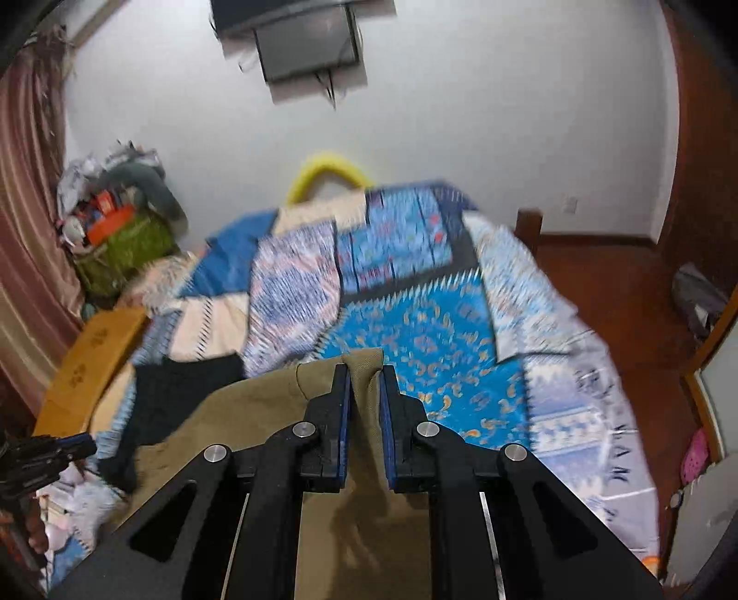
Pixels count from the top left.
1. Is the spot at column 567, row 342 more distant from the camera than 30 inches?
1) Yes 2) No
2) No
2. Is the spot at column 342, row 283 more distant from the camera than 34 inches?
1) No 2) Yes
1) No
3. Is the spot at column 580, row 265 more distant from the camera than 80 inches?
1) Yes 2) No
2) No
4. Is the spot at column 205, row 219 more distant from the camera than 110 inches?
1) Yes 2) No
2) No
